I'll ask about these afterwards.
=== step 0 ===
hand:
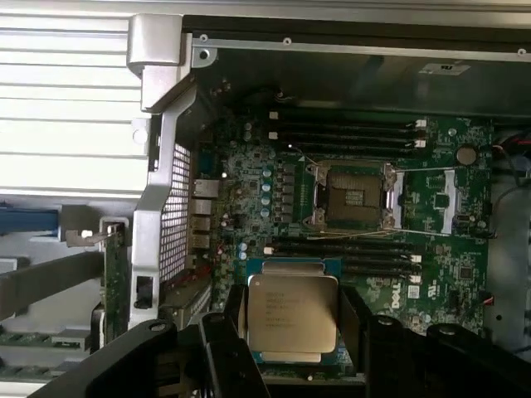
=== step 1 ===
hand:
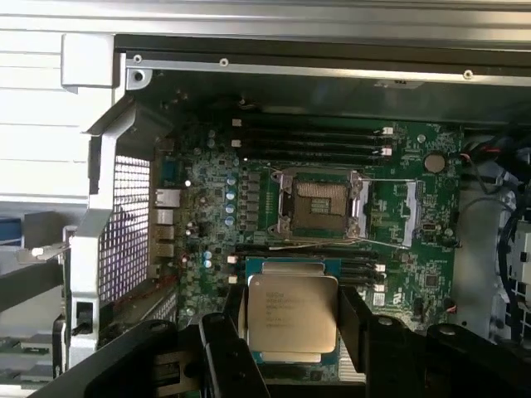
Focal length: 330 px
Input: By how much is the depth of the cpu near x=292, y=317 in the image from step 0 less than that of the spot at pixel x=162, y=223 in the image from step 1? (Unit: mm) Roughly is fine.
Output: 175 mm
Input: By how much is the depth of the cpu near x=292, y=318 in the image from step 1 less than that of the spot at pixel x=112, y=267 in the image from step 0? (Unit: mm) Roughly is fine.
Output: 160 mm
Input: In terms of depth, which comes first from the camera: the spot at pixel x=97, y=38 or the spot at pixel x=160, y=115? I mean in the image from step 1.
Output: the spot at pixel x=97, y=38
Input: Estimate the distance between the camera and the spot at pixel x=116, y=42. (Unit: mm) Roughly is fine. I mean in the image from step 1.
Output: 187 mm
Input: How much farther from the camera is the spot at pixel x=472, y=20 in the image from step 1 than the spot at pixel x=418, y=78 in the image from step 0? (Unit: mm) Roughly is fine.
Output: 94 mm
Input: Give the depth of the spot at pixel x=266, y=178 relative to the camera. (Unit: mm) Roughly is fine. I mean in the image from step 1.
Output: 340 mm
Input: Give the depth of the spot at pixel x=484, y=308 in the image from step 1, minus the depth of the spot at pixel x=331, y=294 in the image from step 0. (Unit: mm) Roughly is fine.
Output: 202 mm
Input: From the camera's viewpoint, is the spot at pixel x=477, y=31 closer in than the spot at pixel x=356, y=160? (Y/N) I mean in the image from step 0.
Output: Y
